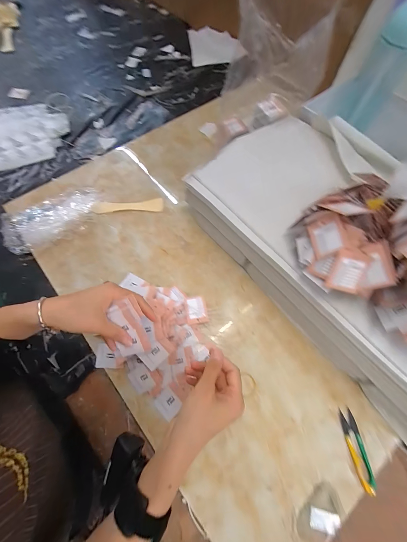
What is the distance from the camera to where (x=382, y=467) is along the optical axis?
1.178ft

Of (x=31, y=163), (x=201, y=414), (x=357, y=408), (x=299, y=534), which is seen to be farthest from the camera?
(x=31, y=163)

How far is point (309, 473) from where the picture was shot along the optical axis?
33.9 centimetres

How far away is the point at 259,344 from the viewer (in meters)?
0.411

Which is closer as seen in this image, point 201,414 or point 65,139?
point 201,414

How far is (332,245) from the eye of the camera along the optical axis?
0.289 m

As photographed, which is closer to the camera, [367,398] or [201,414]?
[201,414]

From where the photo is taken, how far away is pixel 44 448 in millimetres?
295

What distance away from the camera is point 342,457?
348 millimetres

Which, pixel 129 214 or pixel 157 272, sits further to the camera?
pixel 129 214

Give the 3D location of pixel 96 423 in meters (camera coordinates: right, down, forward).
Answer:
(-0.166, 0.236, 0.360)

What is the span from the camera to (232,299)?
0.435 m

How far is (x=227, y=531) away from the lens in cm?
31.4

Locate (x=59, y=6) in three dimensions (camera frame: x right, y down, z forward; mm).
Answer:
(-661, -1218, 1072)

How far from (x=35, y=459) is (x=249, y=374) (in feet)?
0.998

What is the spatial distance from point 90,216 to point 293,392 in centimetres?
51.1

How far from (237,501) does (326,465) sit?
0.139 m

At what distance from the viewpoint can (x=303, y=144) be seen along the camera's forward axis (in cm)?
43.7

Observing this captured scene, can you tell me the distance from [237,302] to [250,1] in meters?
0.446

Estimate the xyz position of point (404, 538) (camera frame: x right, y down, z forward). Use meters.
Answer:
(0.282, 0.376, 0.326)

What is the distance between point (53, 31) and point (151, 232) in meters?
0.994

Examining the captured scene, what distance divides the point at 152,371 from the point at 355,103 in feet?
2.255

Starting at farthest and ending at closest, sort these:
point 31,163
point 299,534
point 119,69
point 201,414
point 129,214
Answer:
1. point 119,69
2. point 31,163
3. point 129,214
4. point 299,534
5. point 201,414
